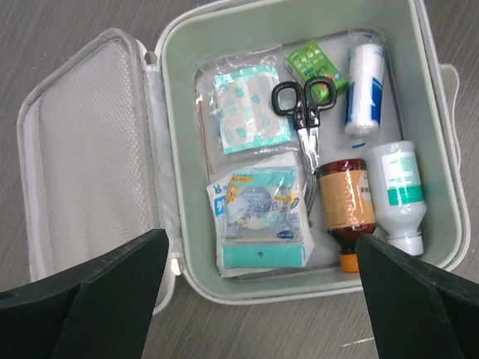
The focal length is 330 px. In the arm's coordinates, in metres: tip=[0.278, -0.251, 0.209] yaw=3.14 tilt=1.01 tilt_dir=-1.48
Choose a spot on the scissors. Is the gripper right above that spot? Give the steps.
Scissors: pixel (304, 114)
Where the gripper would land: (287, 239)
Offset right in the image ≈ 0.017 m
Offset up in the image ≈ 0.121 m
Image right, in the arm's axes = (cos(yaw), sin(yaw)) = (cos(3.14), sin(3.14)) = (-1.000, 0.002)
Image up, in the arm's axes = (-sin(yaw), cos(yaw)) = (-0.002, -1.000)
Move = offset right × image right + offset up × image up = 0.017 × (-1.000, 0.002) + 0.121 × (-0.002, -1.000) = (-0.017, -0.121) m
Target = tip + move = (0.278, -0.251) + (-0.017, -0.121) = (0.261, -0.372) m
Length of the move = √((-0.017)² + (-0.121)²) = 0.122 m
Lined up (within 0.02 m)? 0.122 ≥ 0.02, so no
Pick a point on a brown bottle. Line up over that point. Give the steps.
Brown bottle: pixel (343, 178)
Where the gripper would land: (287, 239)
Offset right in the image ≈ 0.051 m
Offset up in the image ≈ 0.053 m
Image right, in the arm's axes = (cos(yaw), sin(yaw)) = (cos(3.14), sin(3.14)) = (-1.000, 0.002)
Image up, in the arm's axes = (-sin(yaw), cos(yaw)) = (-0.002, -1.000)
Move = offset right × image right + offset up × image up = 0.051 × (-1.000, 0.002) + 0.053 × (-0.002, -1.000) = (-0.051, -0.053) m
Target = tip + move = (0.278, -0.251) + (-0.051, -0.053) = (0.227, -0.304) m
Length of the move = √((-0.051)² + (-0.053)²) = 0.074 m
Lined up to begin with (within 0.02 m)? 0.074 ≥ 0.02, so no
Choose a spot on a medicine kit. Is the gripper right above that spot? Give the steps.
Medicine kit: pixel (113, 128)
Where the gripper would land: (287, 239)
Offset right in the image ≈ -0.148 m
Offset up in the image ≈ 0.095 m
Image right, in the arm's axes = (cos(yaw), sin(yaw)) = (cos(3.14), sin(3.14)) = (-1.000, 0.002)
Image up, in the arm's axes = (-sin(yaw), cos(yaw)) = (-0.002, -1.000)
Move = offset right × image right + offset up × image up = -0.148 × (-1.000, 0.002) + 0.095 × (-0.002, -1.000) = (0.148, -0.095) m
Target = tip + move = (0.278, -0.251) + (0.148, -0.095) = (0.426, -0.346) m
Length of the move = √(0.148² + (-0.095)²) = 0.176 m
Lined up (within 0.02 m)? 0.176 ≥ 0.02, so no
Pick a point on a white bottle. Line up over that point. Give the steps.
White bottle: pixel (400, 207)
Where the gripper would land: (287, 239)
Offset right in the image ≈ 0.098 m
Offset up in the image ≈ 0.027 m
Image right, in the arm's axes = (cos(yaw), sin(yaw)) = (cos(3.14), sin(3.14)) = (-1.000, 0.002)
Image up, in the arm's axes = (-sin(yaw), cos(yaw)) = (-0.002, -1.000)
Move = offset right × image right + offset up × image up = 0.098 × (-1.000, 0.002) + 0.027 × (-0.002, -1.000) = (-0.098, -0.027) m
Target = tip + move = (0.278, -0.251) + (-0.098, -0.027) = (0.180, -0.278) m
Length of the move = √((-0.098)² + (-0.027)²) = 0.102 m
Lined up to begin with (within 0.02 m)? 0.102 ≥ 0.02, so no
